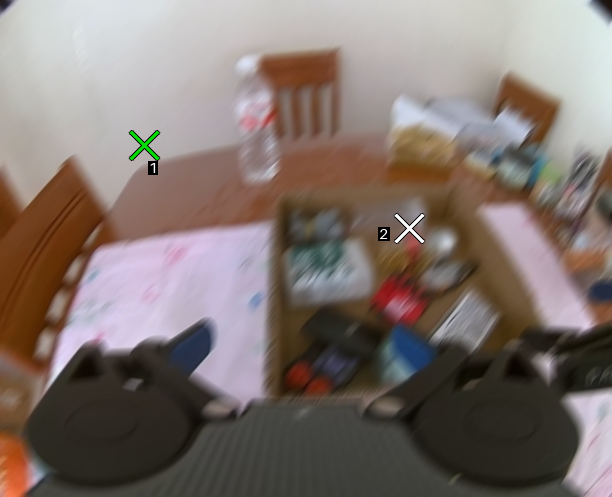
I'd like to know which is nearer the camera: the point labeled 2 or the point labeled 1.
The point labeled 2.

